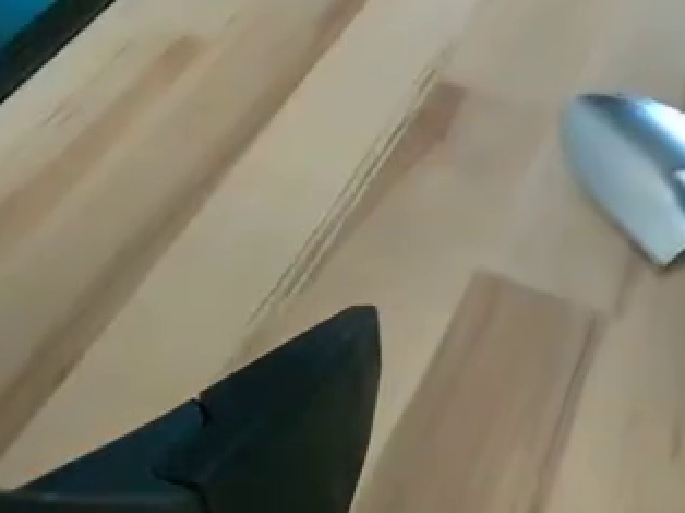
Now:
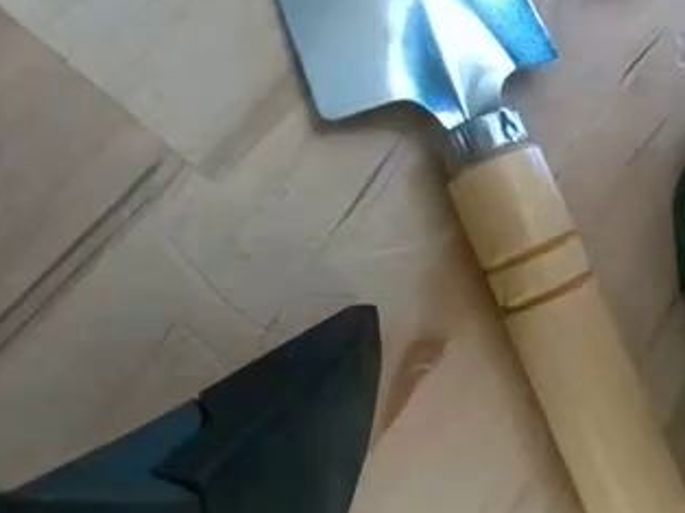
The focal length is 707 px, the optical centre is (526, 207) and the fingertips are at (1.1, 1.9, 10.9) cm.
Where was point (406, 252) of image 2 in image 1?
out of view
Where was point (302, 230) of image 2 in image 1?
[676, 329]
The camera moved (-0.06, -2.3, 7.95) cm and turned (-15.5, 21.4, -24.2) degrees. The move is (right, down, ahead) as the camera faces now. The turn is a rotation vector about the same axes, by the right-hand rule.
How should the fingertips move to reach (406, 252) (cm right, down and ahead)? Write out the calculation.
Same point in image 1: out of view, so can't triangulate
Depth ≈ 11.7 cm
Right of the camera = (x - centre x) · depth / focal length = (406 - 526) · 11.7 / 707 = -2.0 cm
Down from the camera = (y - centre y) · depth / focal length = (252 - 207) · 11.7 / 707 = 0.7 cm
From the fingertips = (right, down, depth) - fingertips = (-2.0, 0.7, 11.7) - (1.1, 1.9, 10.9) = (-3.1, -1.2, 0.8) cm
Would closing now pinch that exact spot? maybe
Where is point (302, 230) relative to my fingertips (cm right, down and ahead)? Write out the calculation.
Same point in image 1: (676, 329)
Lens distortion: small
Corrected for the turn = (676, 329) rotated by (15.5, -21.4, 24.2) degrees = (392, 134)
Disparity in y = 134 - 230 = -96 px
Pixels from centre = 134 - 207 = -73 px
Depth = (focal length · move down - pixels from centre · move ahead) / disparity = (707 · (-2.3) - (-73) · 7.95) / (-96) = (-1626.1 - (-580.35)) / (-96) = -1045.75 / (-96) = 10.9 cm
Right of the camera = (x - centre x) · depth / focal length = (302 - 526) · 10.9 / 707 = -3.5 cm
Down from the camera = (y - centre y) · depth / focal length = (230 - 207) · 10.9 / 707 = 0.4 cm
From the fingertips = (right, down, depth) - fingertips = (-3.5, 0.4, 10.9) - (1.1, 1.9, 10.9) = (-4.6, -1.5, 0.0) cm
Would closing now pinch that exact spot? maybe
